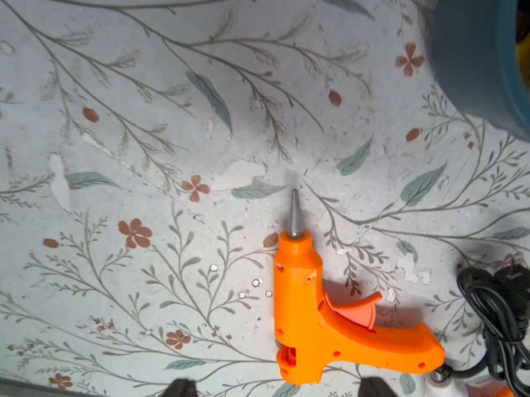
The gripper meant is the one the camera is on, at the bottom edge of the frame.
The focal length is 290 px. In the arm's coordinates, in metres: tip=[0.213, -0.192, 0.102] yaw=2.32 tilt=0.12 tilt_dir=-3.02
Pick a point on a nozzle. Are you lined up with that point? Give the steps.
Nozzle: pixel (295, 216)
Spot straight below the gripper: (283, 268)
Offset right in the picture ≈ 0.008 m
Offset up in the picture ≈ 0.025 m
Picture right, in the arm's axes = (cos(yaw), sin(yaw)) = (cos(2.32), sin(2.32)) = (-0.681, 0.732)
Picture up, in the arm's axes = (-sin(yaw), cos(yaw)) = (-0.732, -0.681)
Move = offset right × picture right + offset up × picture up = 0.008 × (-0.681, 0.732) + 0.025 × (-0.732, -0.681) = (-0.024, -0.011) m
New position = tip + move = (0.213, -0.192) + (-0.024, -0.011) = (0.189, -0.203) m
Distance to move = √((-0.024)² + (-0.011)²) = 0.026 m
Lined up (within 0.02 m)? 0.026 ≥ 0.02, so no
